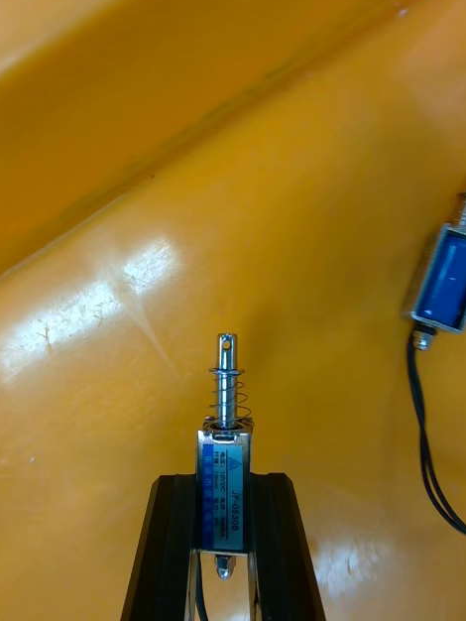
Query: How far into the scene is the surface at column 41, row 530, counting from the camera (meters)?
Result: 0.137m or so.
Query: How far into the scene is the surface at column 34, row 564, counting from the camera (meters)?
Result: 0.137m or so.
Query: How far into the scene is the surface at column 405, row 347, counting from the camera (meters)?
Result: 0.133m or so.
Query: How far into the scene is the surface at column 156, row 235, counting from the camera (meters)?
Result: 0.129m or so.
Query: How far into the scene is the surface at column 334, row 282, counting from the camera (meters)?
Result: 0.131m or so.
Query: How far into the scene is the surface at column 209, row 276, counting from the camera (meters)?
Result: 0.131m or so.
